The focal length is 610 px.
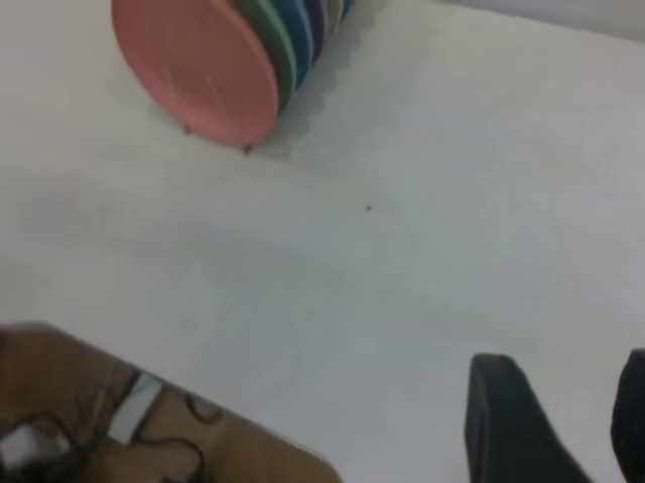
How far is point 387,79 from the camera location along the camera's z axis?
0.73m

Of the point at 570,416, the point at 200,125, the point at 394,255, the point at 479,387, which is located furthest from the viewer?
the point at 200,125

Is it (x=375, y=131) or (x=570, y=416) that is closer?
(x=570, y=416)

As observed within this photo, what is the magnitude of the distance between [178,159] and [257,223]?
0.14 m

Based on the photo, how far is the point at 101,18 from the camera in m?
0.88

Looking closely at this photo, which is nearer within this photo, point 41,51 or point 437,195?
point 437,195

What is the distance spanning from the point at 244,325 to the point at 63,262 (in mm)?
220

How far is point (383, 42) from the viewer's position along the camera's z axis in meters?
0.77

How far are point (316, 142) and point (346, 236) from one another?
0.444 feet

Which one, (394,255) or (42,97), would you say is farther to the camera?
(42,97)

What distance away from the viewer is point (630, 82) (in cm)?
67.3

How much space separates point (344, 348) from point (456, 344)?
99 mm

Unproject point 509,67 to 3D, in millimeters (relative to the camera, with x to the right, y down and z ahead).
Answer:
(221, -207, 712)

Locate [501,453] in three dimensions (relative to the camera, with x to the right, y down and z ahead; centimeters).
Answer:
(2.6, 2.9, 8.8)

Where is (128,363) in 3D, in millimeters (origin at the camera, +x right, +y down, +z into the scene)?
(-177, 110, 579)

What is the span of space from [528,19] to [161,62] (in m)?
0.44

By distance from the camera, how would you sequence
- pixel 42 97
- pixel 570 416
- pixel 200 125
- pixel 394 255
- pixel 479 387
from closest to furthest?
pixel 479 387 < pixel 570 416 < pixel 394 255 < pixel 200 125 < pixel 42 97

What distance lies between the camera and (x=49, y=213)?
0.70m

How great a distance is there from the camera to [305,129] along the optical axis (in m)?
0.71

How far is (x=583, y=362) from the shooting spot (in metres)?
0.52

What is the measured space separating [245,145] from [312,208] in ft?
0.37

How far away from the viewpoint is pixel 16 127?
2.565 ft

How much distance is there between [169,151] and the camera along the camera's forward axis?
72.0 cm
